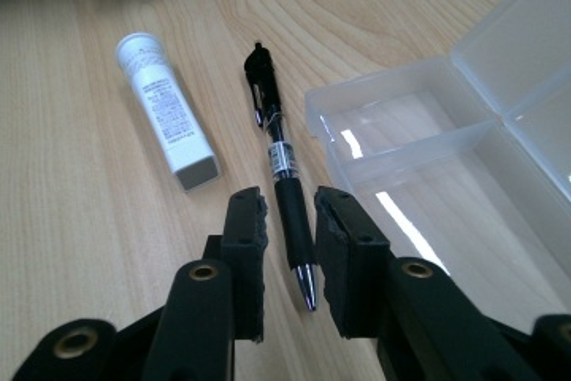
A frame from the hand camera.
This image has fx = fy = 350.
I'm about to grab the white tube. How wide is it?
Answer:
2 centimeters
Distance between the tabletop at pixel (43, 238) and the black pen at pixel (284, 178) please
Answer:
11 centimeters
